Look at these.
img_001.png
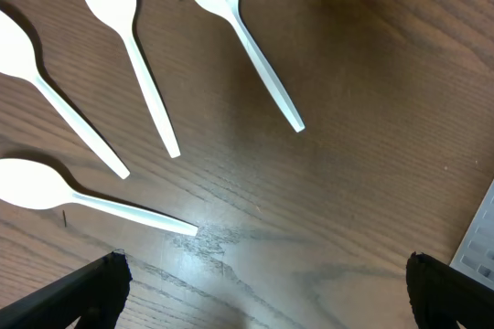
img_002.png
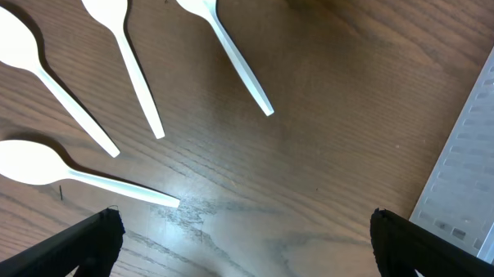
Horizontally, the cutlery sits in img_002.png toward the left.
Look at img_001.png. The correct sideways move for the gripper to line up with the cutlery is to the left.
